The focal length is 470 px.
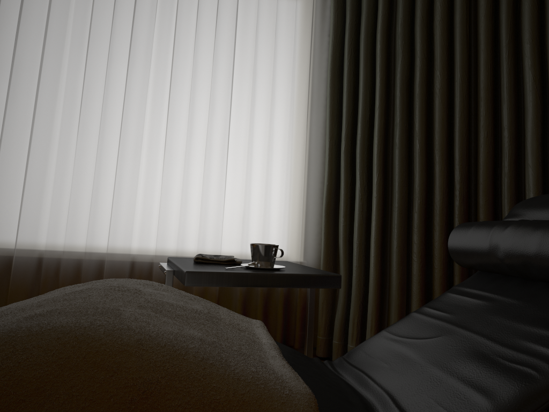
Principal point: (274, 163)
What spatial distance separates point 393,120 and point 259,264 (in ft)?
3.94

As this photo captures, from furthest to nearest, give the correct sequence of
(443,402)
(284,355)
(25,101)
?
1. (25,101)
2. (284,355)
3. (443,402)

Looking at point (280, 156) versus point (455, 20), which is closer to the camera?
point (455, 20)

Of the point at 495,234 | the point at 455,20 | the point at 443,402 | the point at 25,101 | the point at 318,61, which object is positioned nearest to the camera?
the point at 443,402

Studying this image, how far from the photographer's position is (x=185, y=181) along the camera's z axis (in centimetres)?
247

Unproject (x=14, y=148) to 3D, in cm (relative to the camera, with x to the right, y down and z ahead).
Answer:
(-130, -7, 237)

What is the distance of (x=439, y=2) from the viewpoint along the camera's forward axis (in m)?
2.29

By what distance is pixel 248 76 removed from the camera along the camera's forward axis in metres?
2.63

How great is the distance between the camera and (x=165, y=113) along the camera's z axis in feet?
8.33

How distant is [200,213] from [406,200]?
40.9 inches

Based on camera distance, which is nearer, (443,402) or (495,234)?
(443,402)

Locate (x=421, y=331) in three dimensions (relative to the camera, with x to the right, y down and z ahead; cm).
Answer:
(36, 41, 116)

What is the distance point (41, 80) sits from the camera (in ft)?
7.92

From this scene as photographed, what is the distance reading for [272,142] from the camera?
2.58 m

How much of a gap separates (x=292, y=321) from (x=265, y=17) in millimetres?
1689

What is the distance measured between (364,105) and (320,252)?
82 centimetres

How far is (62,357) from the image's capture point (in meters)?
0.62

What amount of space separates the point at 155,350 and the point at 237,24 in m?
2.26

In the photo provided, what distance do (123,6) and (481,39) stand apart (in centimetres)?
183

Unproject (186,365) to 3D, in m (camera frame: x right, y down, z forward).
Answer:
(-0.12, 0.28, 0.66)

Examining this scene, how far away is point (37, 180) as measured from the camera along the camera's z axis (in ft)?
7.71

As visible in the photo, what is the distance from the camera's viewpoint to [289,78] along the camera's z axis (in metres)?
2.66

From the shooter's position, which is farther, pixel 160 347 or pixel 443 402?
pixel 443 402
